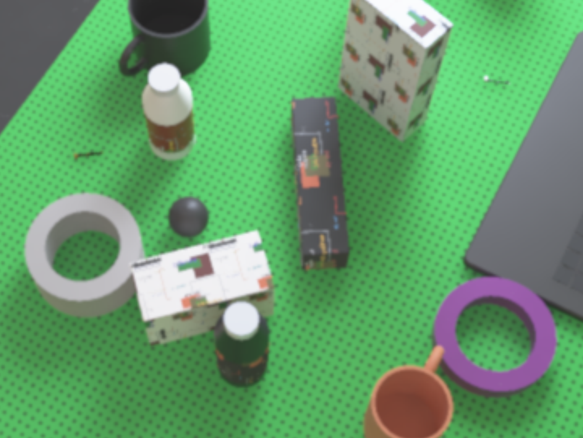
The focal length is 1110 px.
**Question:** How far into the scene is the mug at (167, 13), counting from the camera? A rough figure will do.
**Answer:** about 1256 millimeters

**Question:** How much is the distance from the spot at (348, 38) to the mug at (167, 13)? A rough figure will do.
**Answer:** about 238 millimeters

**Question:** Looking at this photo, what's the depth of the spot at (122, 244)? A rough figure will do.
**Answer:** about 1090 millimeters

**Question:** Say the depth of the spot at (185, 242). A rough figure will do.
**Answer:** about 1145 millimeters

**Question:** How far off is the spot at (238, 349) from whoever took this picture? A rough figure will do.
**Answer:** about 992 millimeters

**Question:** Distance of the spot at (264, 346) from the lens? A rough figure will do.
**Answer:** about 1005 millimeters

